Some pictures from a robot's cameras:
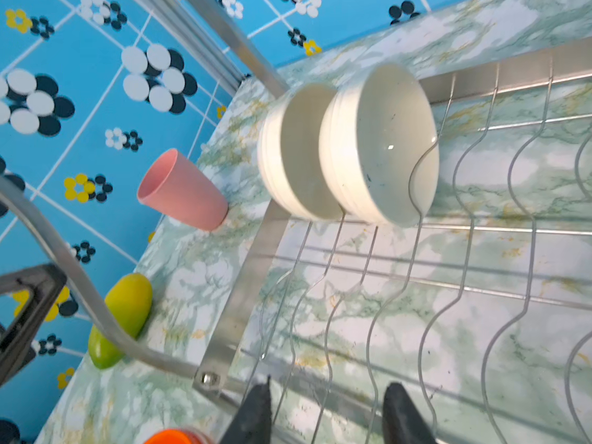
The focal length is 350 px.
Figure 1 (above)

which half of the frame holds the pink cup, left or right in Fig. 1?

Left

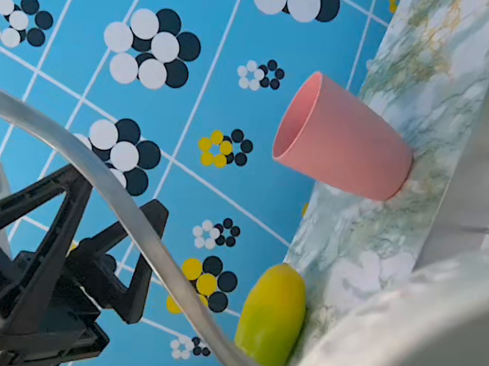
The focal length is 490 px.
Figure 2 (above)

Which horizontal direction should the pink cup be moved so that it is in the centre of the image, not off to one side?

Left

